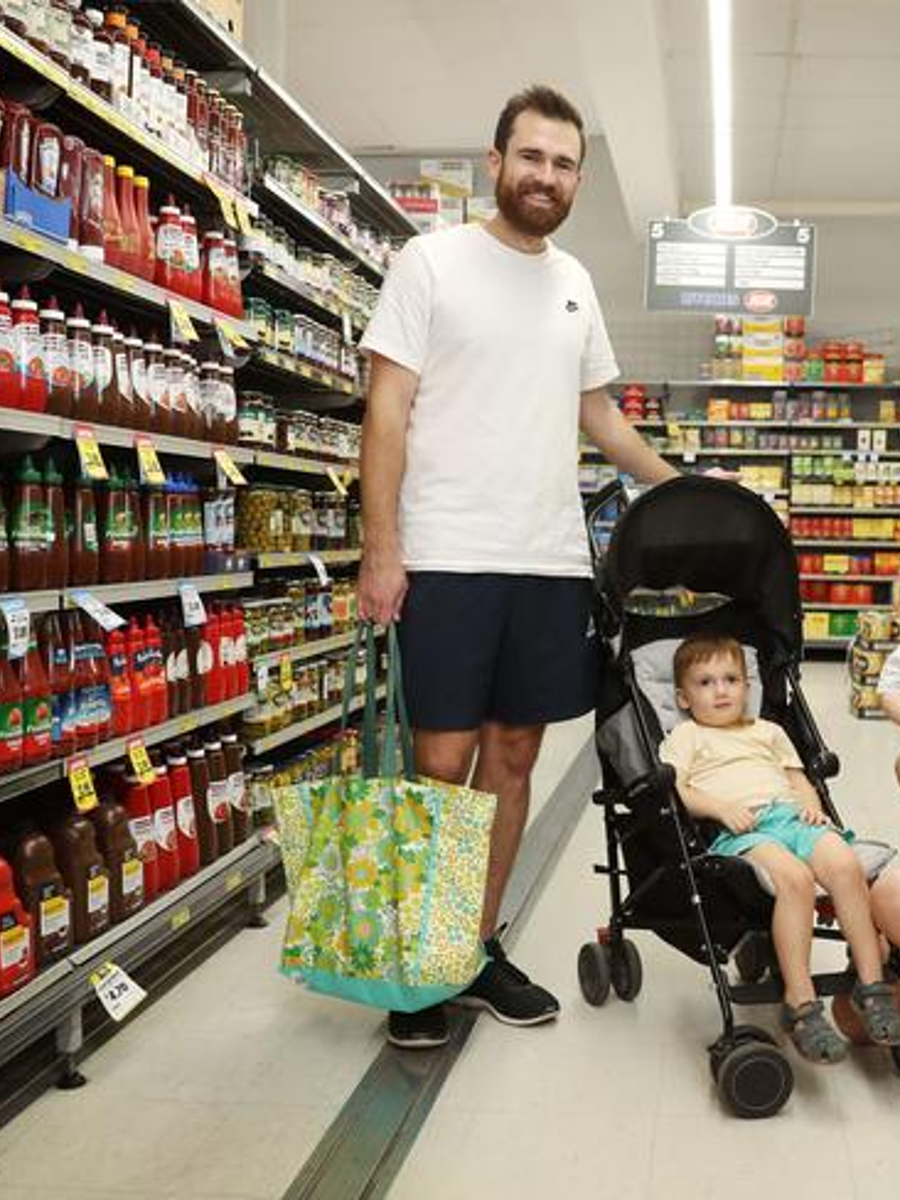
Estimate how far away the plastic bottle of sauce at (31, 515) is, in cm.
246.7
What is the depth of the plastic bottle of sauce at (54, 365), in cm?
255.7
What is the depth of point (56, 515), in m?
2.57
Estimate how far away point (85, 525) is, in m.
2.70
